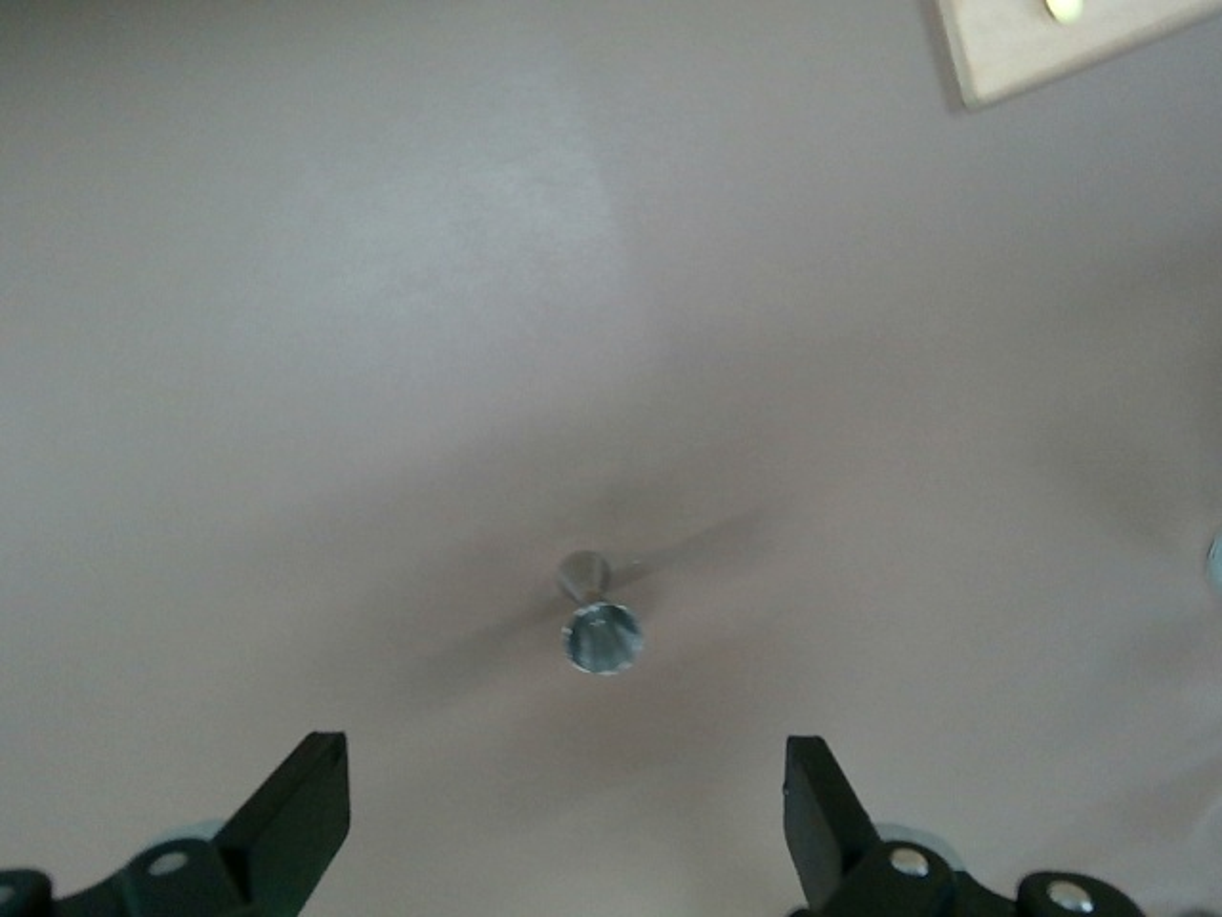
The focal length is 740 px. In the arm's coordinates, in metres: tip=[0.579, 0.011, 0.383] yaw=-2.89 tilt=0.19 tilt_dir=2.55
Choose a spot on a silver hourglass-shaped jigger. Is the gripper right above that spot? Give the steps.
Silver hourglass-shaped jigger: pixel (583, 583)
Going straight down, the gripper lands at: (535, 430)
Gap right in the image: about 0.031 m
Gap up in the image: about -0.120 m
Image right, in the arm's axes = (cos(yaw), sin(yaw)) = (cos(-2.89), sin(-2.89)) = (-0.969, -0.249)
Image up, in the arm's axes = (-sin(yaw), cos(yaw)) = (0.249, -0.969)
Move = gap right * image right + gap up * image up = 0.031 * (-0.969, -0.249) + (-0.120) * (0.249, -0.969) = (-0.060, 0.109) m
New position = tip + move = (0.579, 0.011) + (-0.060, 0.109) = (0.519, 0.120) m
Length of the move = sqrt((-0.060)^2 + 0.109^2) = 0.124 m
Lined up (within 0.02 m)? 0.124 >= 0.02, so no
